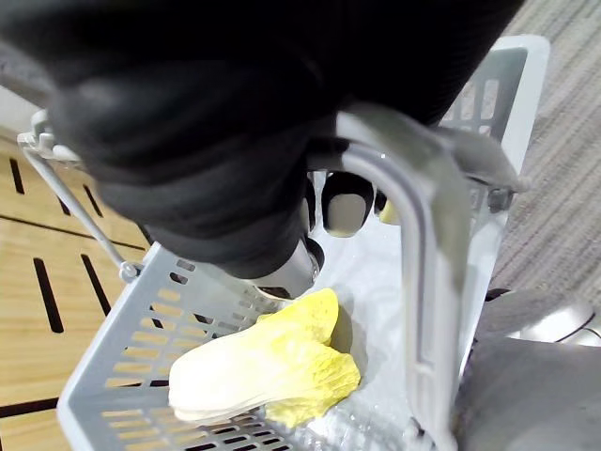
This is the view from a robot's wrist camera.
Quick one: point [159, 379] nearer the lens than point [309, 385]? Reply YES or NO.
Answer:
NO
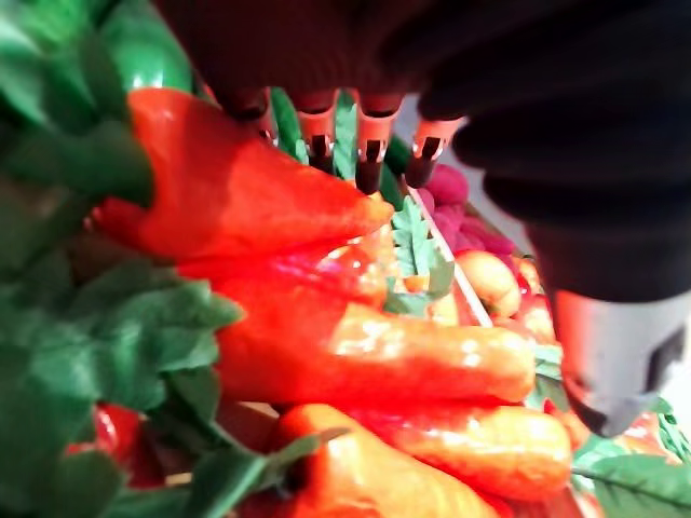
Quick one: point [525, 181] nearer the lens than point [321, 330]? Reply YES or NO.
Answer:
YES
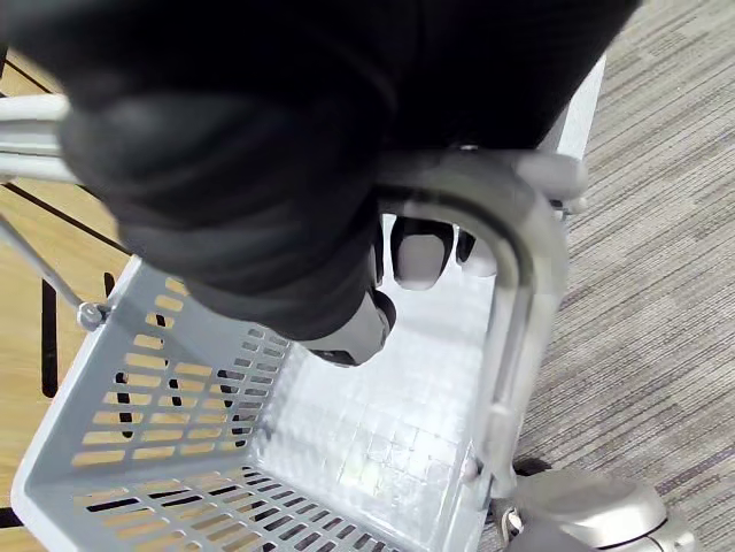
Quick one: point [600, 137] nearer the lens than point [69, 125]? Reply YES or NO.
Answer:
NO
